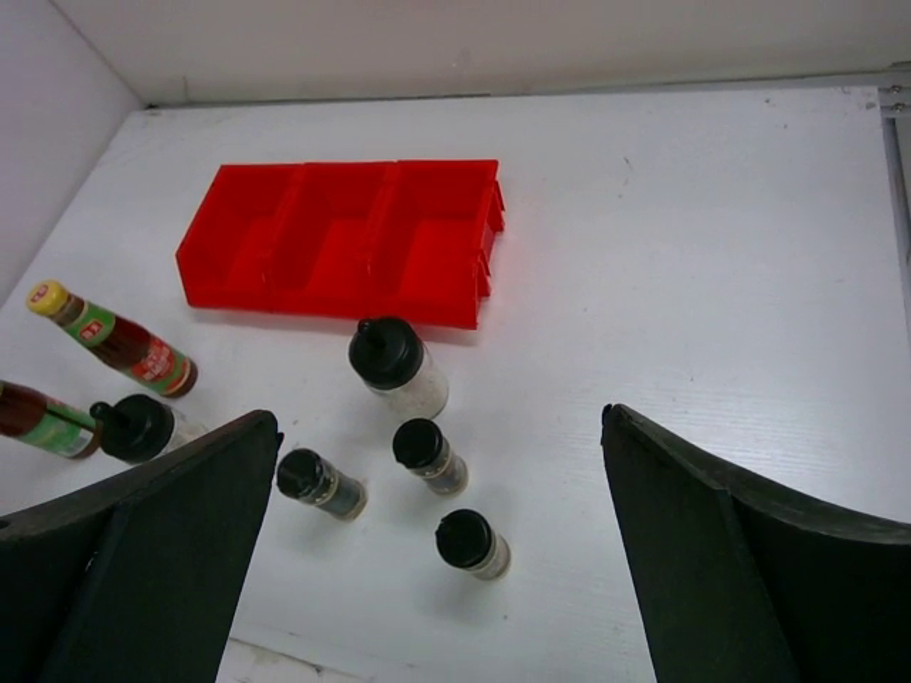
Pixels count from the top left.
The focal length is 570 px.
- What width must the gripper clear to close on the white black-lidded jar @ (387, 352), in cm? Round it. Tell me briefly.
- The width of the white black-lidded jar @ (387, 352) is 6 centimetres.
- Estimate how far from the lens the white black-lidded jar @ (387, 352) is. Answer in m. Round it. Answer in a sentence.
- The camera is separated from the white black-lidded jar @ (387, 352) by 0.47 metres.
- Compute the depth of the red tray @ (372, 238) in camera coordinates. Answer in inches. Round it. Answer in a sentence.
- The camera is separated from the red tray @ (372, 238) by 23 inches.
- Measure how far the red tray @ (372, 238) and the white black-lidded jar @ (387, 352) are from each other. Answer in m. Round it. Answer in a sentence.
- The segment joining the red tray @ (372, 238) and the white black-lidded jar @ (387, 352) has a length of 0.16 metres.
